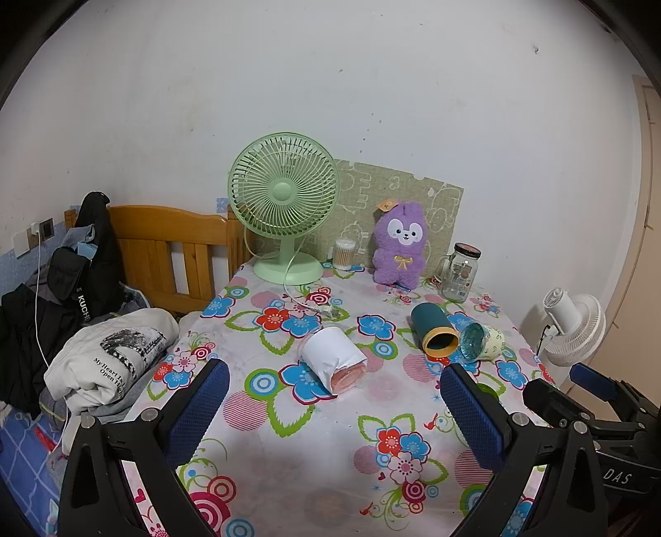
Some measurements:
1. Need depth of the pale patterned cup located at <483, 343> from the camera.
~375 mm.
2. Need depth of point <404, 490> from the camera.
~199 mm.
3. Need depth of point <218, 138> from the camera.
~565 mm.
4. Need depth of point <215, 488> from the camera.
~174 mm.
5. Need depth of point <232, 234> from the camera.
~651 mm.
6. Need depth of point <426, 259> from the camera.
~710 mm.
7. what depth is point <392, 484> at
~206 mm.
